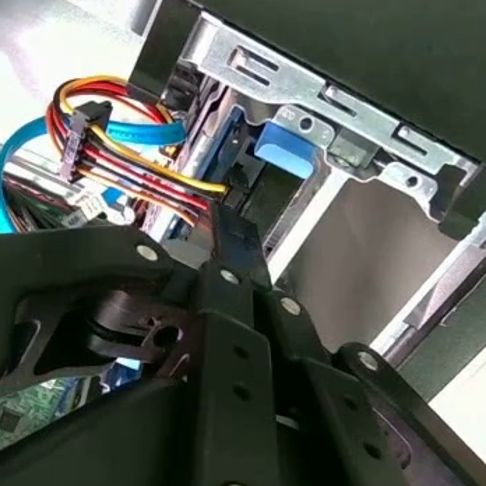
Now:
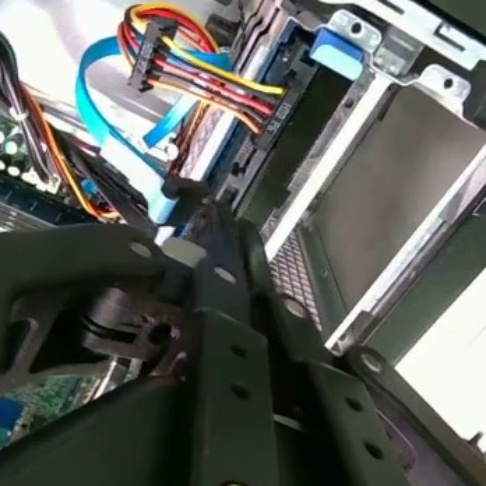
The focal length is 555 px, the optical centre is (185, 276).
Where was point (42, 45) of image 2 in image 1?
out of view
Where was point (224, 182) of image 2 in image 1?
hidden
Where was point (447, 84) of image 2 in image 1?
[411, 182]
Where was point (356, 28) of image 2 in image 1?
[306, 123]
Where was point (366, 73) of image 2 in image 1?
[321, 167]
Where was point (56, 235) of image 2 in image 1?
on the gripper
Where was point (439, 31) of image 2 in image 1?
[397, 133]
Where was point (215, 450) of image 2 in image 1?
on the gripper
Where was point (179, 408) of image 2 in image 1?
on the gripper
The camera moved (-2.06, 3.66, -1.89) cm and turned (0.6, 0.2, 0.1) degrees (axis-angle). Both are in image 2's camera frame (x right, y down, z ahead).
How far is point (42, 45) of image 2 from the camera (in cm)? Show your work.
Same point in image 1: out of view, so can't triangulate
Estimated depth ≈ 32.5 cm
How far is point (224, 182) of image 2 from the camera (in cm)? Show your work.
Same point in image 1: hidden, so can't triangulate
Estimated depth ≈ 20.6 cm
